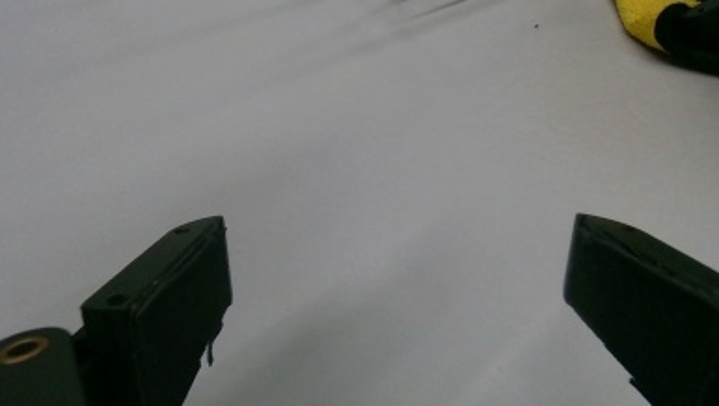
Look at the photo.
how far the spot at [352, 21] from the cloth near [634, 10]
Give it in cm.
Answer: 19 cm.
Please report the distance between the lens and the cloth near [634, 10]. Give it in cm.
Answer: 28 cm.
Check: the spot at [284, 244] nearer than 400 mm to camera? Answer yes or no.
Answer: Yes.
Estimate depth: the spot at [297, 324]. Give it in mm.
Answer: 134 mm.
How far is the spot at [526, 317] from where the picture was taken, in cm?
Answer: 14 cm.
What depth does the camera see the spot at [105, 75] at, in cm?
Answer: 20 cm.
